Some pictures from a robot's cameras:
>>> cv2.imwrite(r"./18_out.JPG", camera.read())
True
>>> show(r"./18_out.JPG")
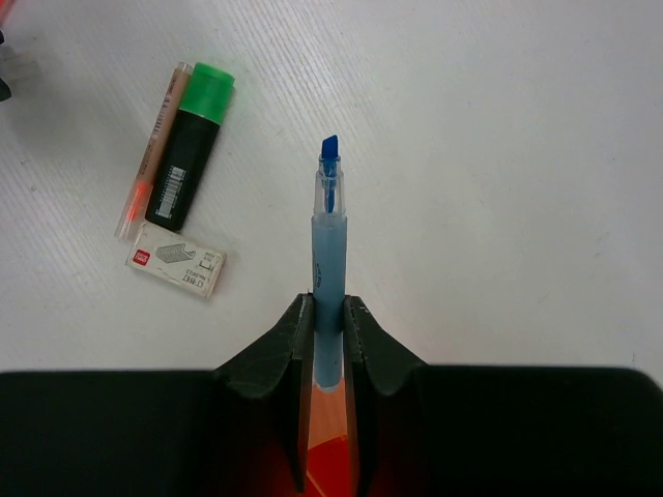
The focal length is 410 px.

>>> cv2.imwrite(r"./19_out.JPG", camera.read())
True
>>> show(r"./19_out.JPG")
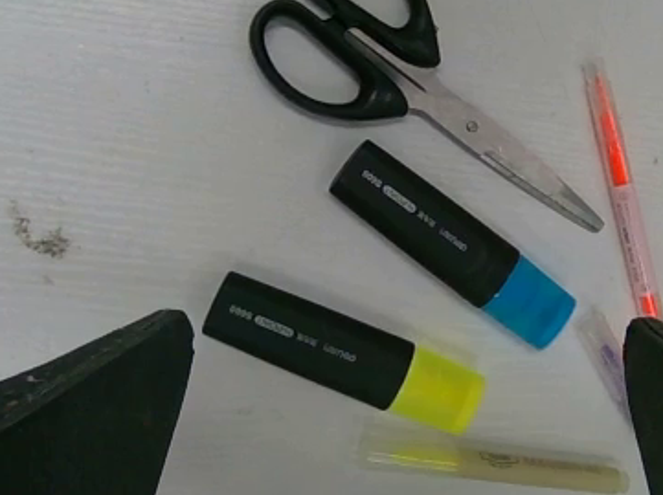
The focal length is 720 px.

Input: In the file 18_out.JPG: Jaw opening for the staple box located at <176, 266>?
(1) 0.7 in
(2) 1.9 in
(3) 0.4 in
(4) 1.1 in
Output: 4
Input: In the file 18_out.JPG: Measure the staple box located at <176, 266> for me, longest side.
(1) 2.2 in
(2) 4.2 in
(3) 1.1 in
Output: 1
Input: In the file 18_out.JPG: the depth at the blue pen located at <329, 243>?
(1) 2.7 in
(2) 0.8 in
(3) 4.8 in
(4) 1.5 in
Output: 3
